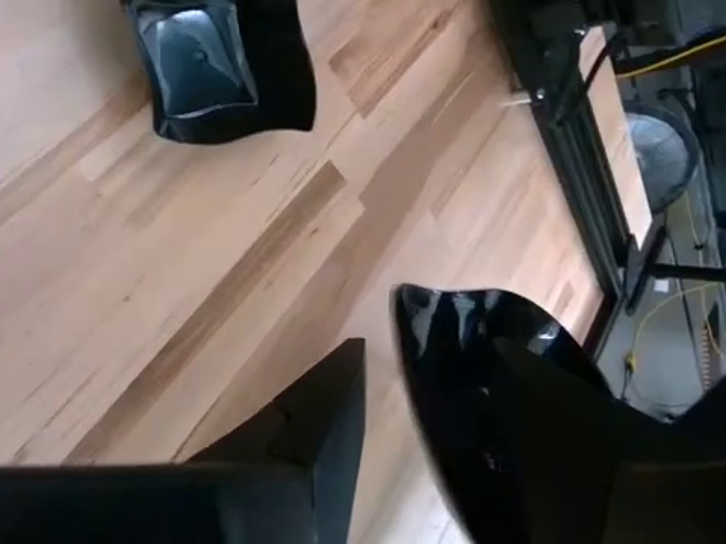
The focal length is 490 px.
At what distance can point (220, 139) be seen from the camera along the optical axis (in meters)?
0.234

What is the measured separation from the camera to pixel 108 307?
23.5 centimetres

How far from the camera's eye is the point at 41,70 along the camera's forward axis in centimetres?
21.0

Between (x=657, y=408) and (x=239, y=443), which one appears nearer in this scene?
(x=239, y=443)

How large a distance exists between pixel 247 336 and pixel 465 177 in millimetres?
226

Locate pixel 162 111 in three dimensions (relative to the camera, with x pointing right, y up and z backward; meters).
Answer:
(-0.089, 0.071, -0.221)

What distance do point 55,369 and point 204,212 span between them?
10.0 cm

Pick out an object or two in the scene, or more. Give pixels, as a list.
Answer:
- plate (492, 378)

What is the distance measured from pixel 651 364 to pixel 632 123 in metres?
1.994

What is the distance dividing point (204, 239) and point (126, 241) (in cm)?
3.9

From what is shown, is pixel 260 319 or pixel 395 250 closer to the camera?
pixel 260 319

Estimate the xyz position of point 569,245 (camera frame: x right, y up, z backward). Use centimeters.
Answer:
(23.4, 3.0, -54.4)

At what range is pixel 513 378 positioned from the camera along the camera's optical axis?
0.281 feet

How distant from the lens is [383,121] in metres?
0.340

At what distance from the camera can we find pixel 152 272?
247mm

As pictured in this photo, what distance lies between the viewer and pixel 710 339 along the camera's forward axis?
383.0 centimetres

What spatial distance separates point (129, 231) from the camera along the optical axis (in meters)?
0.238
